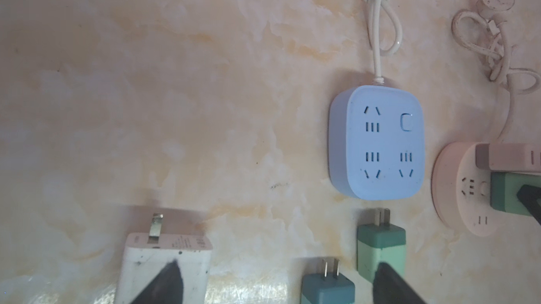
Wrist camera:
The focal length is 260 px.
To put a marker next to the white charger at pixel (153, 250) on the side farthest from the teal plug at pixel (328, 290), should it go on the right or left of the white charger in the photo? Left.
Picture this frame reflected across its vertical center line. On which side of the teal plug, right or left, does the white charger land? Right.
